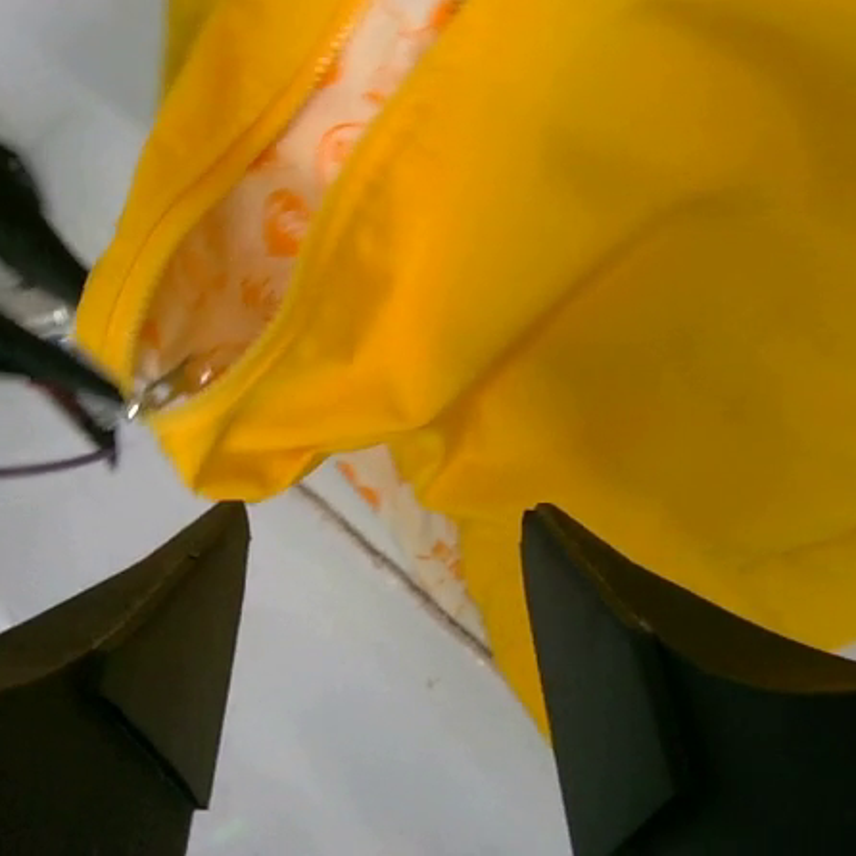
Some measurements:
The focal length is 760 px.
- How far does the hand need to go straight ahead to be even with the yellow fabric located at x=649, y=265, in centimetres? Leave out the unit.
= 9.9
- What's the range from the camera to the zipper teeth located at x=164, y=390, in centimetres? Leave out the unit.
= 26.6
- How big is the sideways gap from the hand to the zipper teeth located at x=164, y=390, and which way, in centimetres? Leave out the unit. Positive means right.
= -7.9
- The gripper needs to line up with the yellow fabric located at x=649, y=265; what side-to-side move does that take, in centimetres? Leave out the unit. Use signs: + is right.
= +8.0
